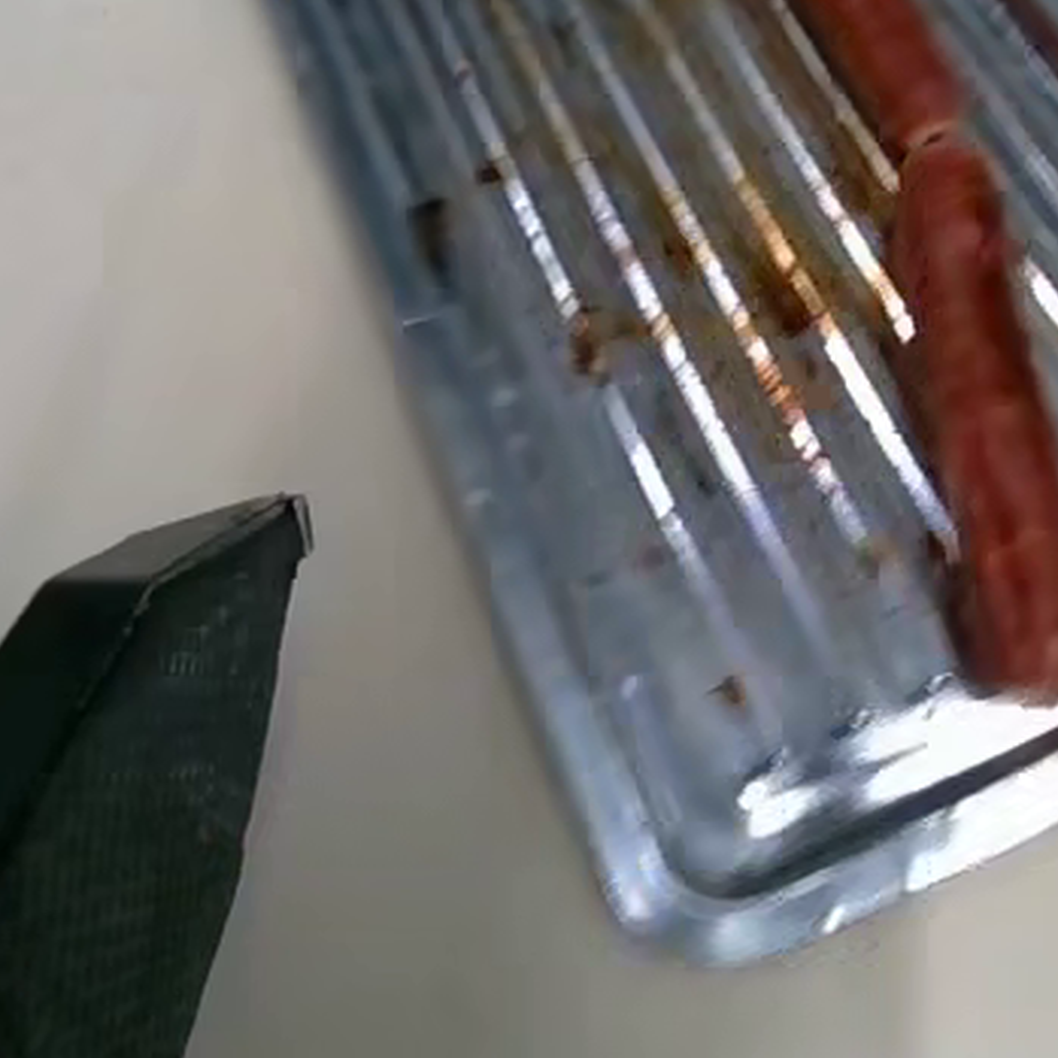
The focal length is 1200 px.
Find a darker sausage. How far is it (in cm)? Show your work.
Location: (986, 404)
Opposite edges: (926, 435), (1045, 410)
Size in the image = √((1045 - 926)² + (435 - 410)²) = 122 px
Actual size ≈ 1.7 cm
Distance from the camera = focal length × actual size / size in the image = 1200 × 1.7 / 122 = 16.7 cm
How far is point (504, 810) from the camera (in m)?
0.165
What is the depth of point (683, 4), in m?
0.223
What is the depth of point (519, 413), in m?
0.183
